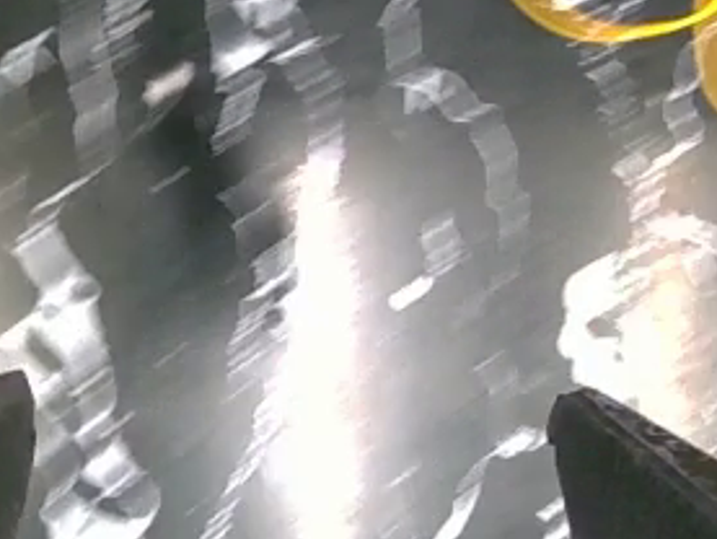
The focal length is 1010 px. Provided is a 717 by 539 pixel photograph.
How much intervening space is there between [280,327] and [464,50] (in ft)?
0.310

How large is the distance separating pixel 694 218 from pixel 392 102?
101 mm

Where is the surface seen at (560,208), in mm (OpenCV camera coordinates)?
(59, -18, 301)

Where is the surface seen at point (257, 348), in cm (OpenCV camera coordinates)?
(-2.9, 2.3, 28.8)

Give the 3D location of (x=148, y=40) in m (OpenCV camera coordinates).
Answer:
(-0.057, -0.062, 0.270)

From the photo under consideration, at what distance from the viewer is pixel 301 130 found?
0.925ft

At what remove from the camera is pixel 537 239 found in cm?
30.1

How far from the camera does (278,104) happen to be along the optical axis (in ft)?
0.918

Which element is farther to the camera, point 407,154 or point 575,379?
point 575,379

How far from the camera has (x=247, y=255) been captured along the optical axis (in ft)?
0.931

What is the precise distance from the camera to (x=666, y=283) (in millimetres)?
312

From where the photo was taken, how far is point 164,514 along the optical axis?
11.40 inches

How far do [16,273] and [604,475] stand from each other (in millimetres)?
191

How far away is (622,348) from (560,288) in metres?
0.028

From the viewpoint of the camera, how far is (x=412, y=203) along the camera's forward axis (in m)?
0.292

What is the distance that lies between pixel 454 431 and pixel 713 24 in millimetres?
143

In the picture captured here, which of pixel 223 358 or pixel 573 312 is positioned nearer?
pixel 223 358

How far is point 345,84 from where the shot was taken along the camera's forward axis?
283mm

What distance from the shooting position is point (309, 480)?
297 millimetres

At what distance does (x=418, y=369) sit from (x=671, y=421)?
0.085 meters
